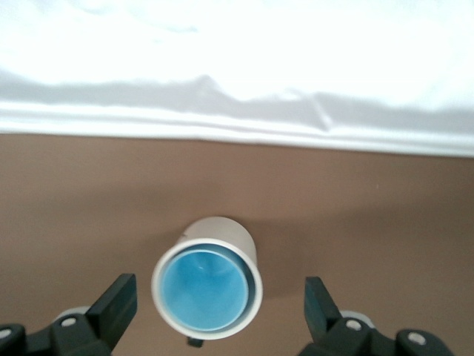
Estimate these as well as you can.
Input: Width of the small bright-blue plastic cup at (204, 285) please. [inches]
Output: about 3.0 inches
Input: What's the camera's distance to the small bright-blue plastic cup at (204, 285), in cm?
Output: about 28.7 centimeters
